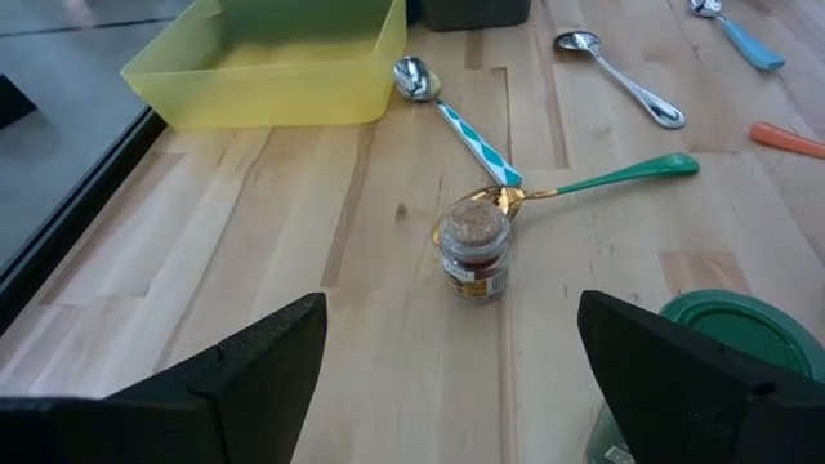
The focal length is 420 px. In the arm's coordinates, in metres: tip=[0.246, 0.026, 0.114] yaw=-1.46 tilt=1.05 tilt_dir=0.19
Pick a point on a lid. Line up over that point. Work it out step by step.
Lid: at (735, 317)
Where the gripper would land: (475, 439)
Gap right in the picture ≈ 0.081 m
Gap up in the picture ≈ 0.005 m
Picture right, in the arm's axes = (cos(yaw), sin(yaw)) = (cos(-1.46), sin(-1.46)) = (0.111, -0.994)
Picture up, in the arm's axes = (-sin(yaw), cos(yaw)) = (0.994, 0.111)
Move = gap right × picture right + gap up × picture up = 0.081 × (0.111, -0.994) + 0.005 × (0.994, 0.111) = (0.014, -0.080) m
Target = tip + move = (0.246, 0.026) + (0.014, -0.080) = (0.260, -0.054) m
Length of the move = √(0.014² + (-0.080)²) = 0.081 m
Lined up already (within 0.02 m)? 0.081 ≥ 0.02, so no
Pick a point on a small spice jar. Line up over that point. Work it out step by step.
Small spice jar: at (477, 223)
Where the gripper would land: (475, 439)
Gap right in the picture ≈ 0.011 m
Gap up in the picture ≈ 0.092 m
Picture right, in the arm's axes = (cos(yaw), sin(yaw)) = (cos(-1.46), sin(-1.46)) = (0.111, -0.994)
Picture up, in the arm's axes = (-sin(yaw), cos(yaw)) = (0.994, 0.111)
Move = gap right × picture right + gap up × picture up = 0.011 × (0.111, -0.994) + 0.092 × (0.994, 0.111) = (0.093, -0.001) m
Target = tip + move = (0.246, 0.026) + (0.093, -0.001) = (0.339, 0.025) m
Length of the move = √(0.093² + (-0.001)²) = 0.093 m
Lined up already (within 0.02 m)? 0.093 ≥ 0.02, so no
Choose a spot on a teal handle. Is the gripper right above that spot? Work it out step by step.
Teal handle: at (757, 53)
Where the gripper would land: (475, 439)
Gap right in the picture ≈ 0.275 m
Gap up in the picture ≈ 0.301 m
Picture right, in the arm's axes = (cos(yaw), sin(yaw)) = (cos(-1.46), sin(-1.46)) = (0.111, -0.994)
Picture up, in the arm's axes = (-sin(yaw), cos(yaw)) = (0.994, 0.111)
Move = gap right × picture right + gap up × picture up = 0.275 × (0.111, -0.994) + 0.301 × (0.994, 0.111) = (0.330, -0.240) m
Target = tip + move = (0.246, 0.026) + (0.330, -0.240) = (0.576, -0.214) m
Length of the move = √(0.330² + (-0.240)²) = 0.408 m
Lined up (within 0.02 m)? 0.408 ≥ 0.02, so no
